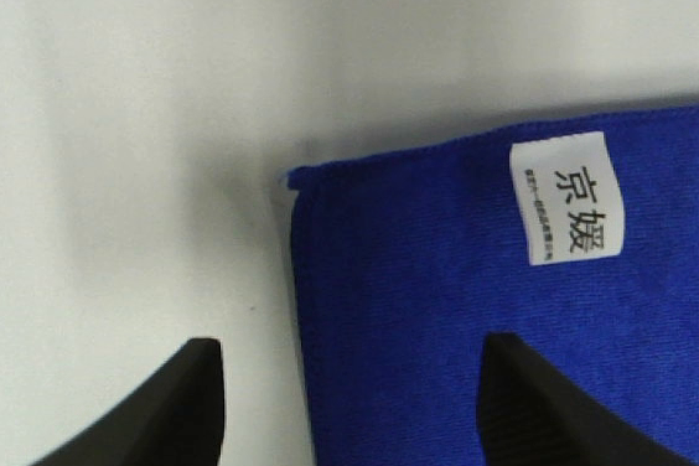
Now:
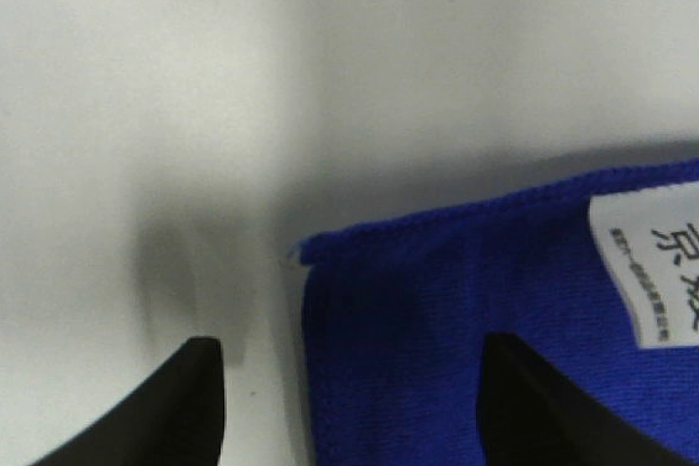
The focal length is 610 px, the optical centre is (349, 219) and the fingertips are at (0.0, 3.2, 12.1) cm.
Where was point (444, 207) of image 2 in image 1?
[398, 150]
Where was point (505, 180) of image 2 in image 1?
[447, 131]
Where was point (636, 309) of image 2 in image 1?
[532, 237]
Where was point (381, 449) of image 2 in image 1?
[354, 351]
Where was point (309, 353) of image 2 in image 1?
[296, 270]
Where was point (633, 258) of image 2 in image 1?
[538, 195]
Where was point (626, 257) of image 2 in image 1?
[532, 194]
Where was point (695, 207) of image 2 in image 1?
[590, 153]
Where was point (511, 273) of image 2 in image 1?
[454, 207]
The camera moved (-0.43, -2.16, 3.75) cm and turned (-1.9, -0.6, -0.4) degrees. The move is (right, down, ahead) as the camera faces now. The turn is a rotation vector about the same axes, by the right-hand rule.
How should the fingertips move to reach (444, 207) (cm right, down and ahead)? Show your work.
In image 1: (398, 150)
Lens distortion: small
With the camera's turn undone = (398, 150) rotated by (1.9, 0.6, 0.4) degrees = (405, 130)
Disparity in y = 130 - 207 = -77 px
Pixels from centre = 130 - 219 = -89 px
Depth = (focal length * move down - pixels from centre * move ahead) / disparity = (610 * (-2.16) - (-89) * 3.75) / (-77) = (-1317.6 - (-333.75)) / (-77) = -983.85 / (-77) = 12.8 cm
Right of the camera = (x - centre x) * depth / focal length = (444 - 349) * 12.8 / 610 = 2.0 cm
Down from the camera = (y - centre y) * depth / focal length = (207 - 219) * 12.8 / 610 = -0.3 cm
Offset = (right, down, depth) - fingertips = (2.0, -0.3, 12.8) - (0.0, 3.2, 12.1) = (2.0, -3.5, 0.7) cm
Between the fingers? no
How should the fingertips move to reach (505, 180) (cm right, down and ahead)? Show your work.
In image 1: (447, 131)
Lens distortion: small
With the camera's turn undone = (447, 131) rotated by (1.9, 0.6, 0.4) degrees = (455, 111)
Disparity in y = 111 - 180 = -69 px
Pixels from centre = 111 - 219 = -108 px
Depth = (focal length * move down - pixels from centre * move ahead) / disparity = (610 * (-2.16) - (-108) * 3.75) / (-69) = (-1317.6 - (-405)) / (-69) = -912.6 / (-69) = 13.2 cm
Right of the camera = (x - centre x) * depth / focal length = (505 - 349) * 13.2 / 610 = 3.4 cm
Down from the camera = (y - centre y) * depth / focal length = (180 - 219) * 13.2 / 610 = -0.8 cm
Offset = (right, down, depth) - fingertips = (3.4, -0.8, 13.2) - (0.0, 3.2, 12.1) = (3.4, -4.0, 1.1) cm
Between the fingers? no
